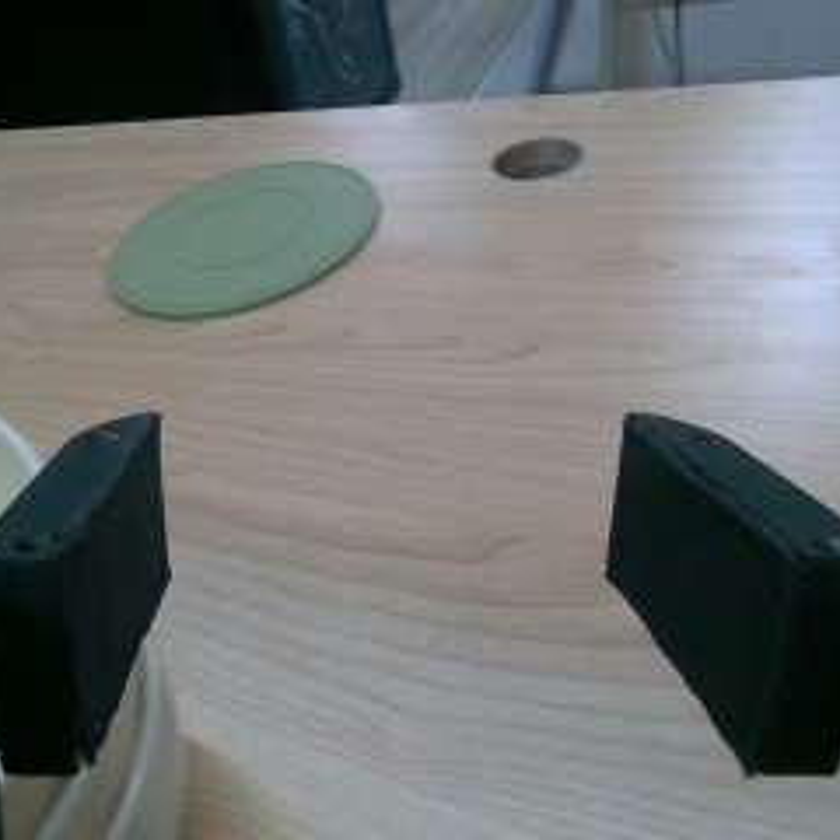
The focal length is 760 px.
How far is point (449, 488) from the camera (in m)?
0.27
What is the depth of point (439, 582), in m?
0.24
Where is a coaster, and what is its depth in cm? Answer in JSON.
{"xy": [260, 229], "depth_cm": 43.0}
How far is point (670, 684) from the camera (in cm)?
20.0
